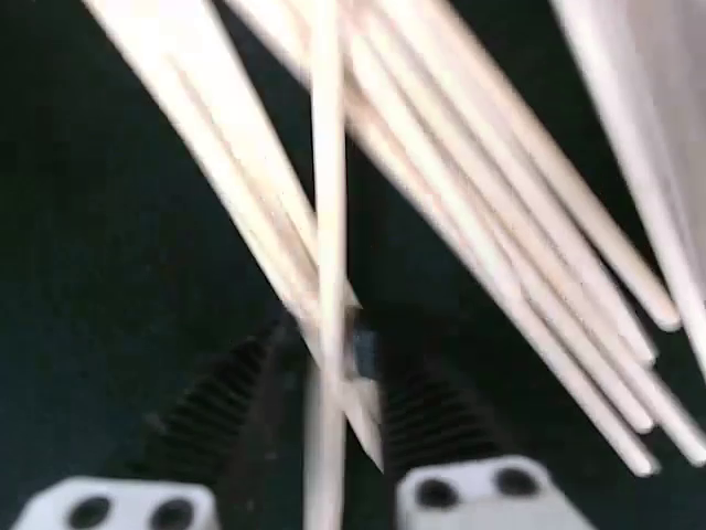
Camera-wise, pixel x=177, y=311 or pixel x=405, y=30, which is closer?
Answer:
Pixel x=405, y=30 is closer to the camera.
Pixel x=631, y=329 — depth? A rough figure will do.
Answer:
13 cm.
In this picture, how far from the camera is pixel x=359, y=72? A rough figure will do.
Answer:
That's 10 cm.
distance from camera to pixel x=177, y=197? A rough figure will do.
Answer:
Roughly 11 cm from the viewpoint.
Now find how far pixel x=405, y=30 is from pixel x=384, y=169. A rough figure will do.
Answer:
About 3 cm, straight-line.
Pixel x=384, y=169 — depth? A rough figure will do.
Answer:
Pixel x=384, y=169 sits about 11 cm away.
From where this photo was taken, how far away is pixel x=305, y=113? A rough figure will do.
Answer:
The camera is 10 cm from pixel x=305, y=113.
